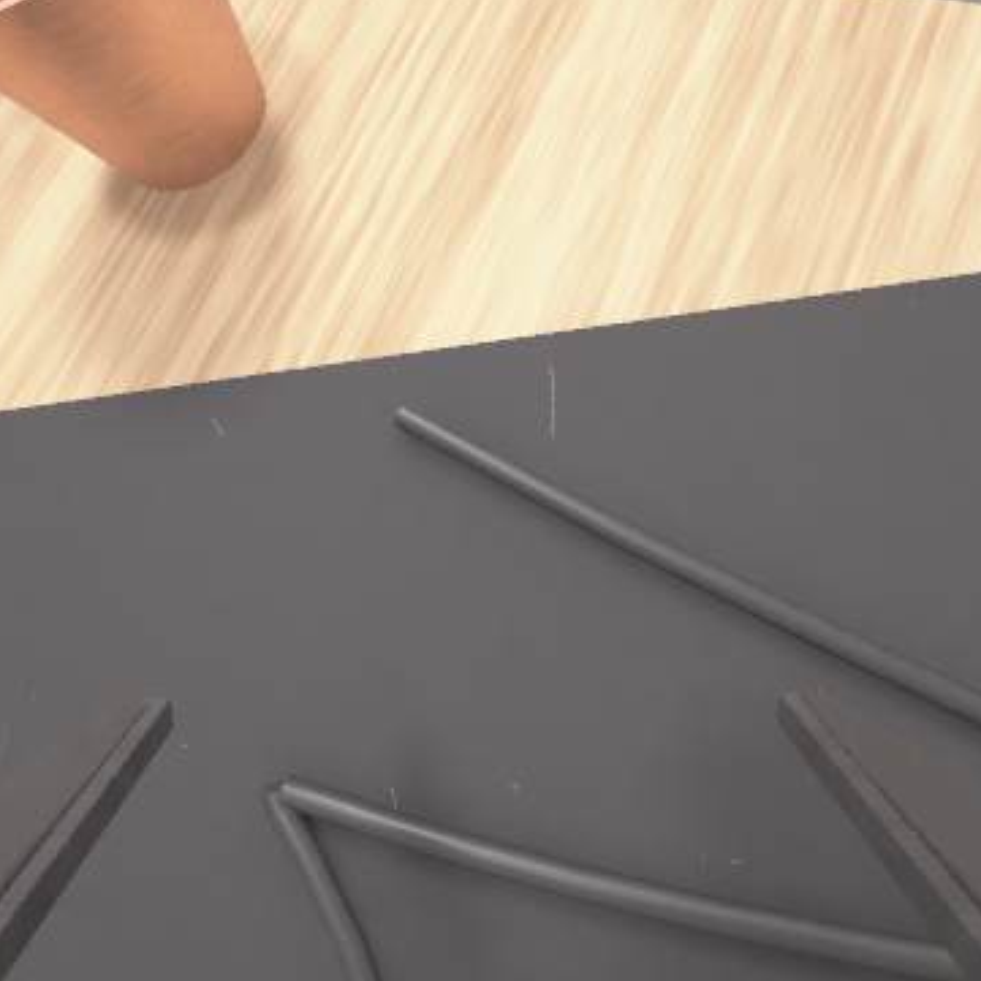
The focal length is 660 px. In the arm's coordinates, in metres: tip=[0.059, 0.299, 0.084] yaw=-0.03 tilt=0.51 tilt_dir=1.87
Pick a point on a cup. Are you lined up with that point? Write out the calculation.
Cup: pixel (101, 17)
Spot straight below the gripper: (529, 667)
Gap right in the picture ≈ -0.091 m
Gap up in the picture ≈ 0.155 m
Picture right, in the arm's axes = (cos(yaw), sin(yaw)) = (cos(-0.03), sin(-0.03)) = (1.000, -0.030)
Picture up, in the arm's axes = (-sin(yaw), cos(yaw)) = (0.030, 1.000)
Move = gap right × picture right + gap up × picture up = -0.091 × (1.000, -0.030) + 0.155 × (0.030, 1.000) = (-0.086, 0.158) m
Goal = tip + move = (0.059, 0.299) + (-0.086, 0.158) = (-0.027, 0.457) m
Length of the move = √((-0.086)² + 0.158²) = 0.180 m
Lined up (within 0.02 m)? 0.180 ≥ 0.02, so no
